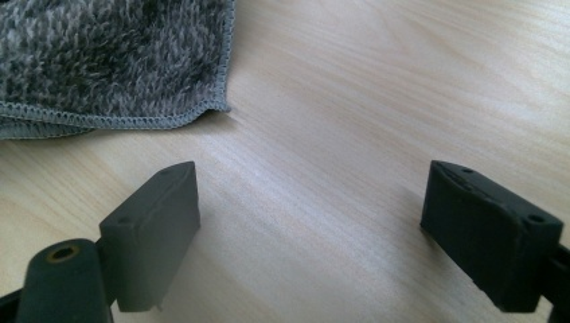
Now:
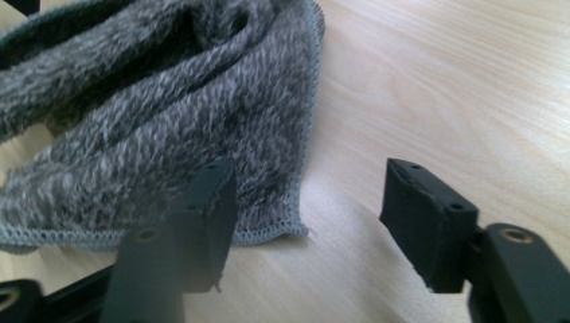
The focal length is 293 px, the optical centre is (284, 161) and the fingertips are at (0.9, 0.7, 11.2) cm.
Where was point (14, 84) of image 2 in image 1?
out of view
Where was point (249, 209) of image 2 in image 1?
[175, 95]
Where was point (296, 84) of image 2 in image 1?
out of view
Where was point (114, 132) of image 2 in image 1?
[26, 7]
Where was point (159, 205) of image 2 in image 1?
[80, 87]
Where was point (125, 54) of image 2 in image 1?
out of view
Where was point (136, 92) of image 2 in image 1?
out of view
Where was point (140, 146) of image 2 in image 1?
[51, 22]
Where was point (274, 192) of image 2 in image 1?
[200, 81]
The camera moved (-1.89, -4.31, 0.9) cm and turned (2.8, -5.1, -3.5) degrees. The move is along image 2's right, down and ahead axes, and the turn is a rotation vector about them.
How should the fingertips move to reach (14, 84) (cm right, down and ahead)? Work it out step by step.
Match in image 1: out of view, so can't triangulate
Estimated depth ≈ 11.2 cm
Right of the camera = (x − centre x) × depth / focal length = (14 − 284) × 11.2 / 293 = -10.3 cm
Down from the camera = (y − centre y) × depth / focal length = (84 − 161) × 11.2 / 293 = -2.9 cm
From the fingertips = (right, down, depth) − fingertips = (-10.3, -2.9, 11.2) − (0.9, 0.7, 11.2) = (-11.2, -3.6, 0.0) cm
Between the fingers? no
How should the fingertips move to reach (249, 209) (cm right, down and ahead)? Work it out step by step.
Match in image 1: (175, 95)
Lens distortion: small
Without the rotation = (175, 95) rotated by (-2.8, 5.1, 3.5) degrees = (208, 106)
Parallax in y = 106 − 209 = -103 px
Pixels from centre = 106 − 161 = -55 px
Depth = (focal length × move down − pixels from centre × move ahead) / parallax = (293 × (-4.31) − (-55) × 0.9) / (-103) = (-1262.83 − (-49.5)) / (-103) = -1213.33 / (-103) = 11.8 cm
Right of the camera = (x − centre x) × depth / focal length = (249 − 284) × 11.8 / 293 = -1.4 cm
Down from the camera = (y − centre y) × depth / focal length = (209 − 161) × 11.8 / 293 = 1.9 cm
From the fingertips = (right, down, depth) − fingertips = (-1.4, 1.9, 11.8) − (0.9, 0.7, 11.2) = (-2.3, 1.2, 0.6) cm
Between the fingers? maybe
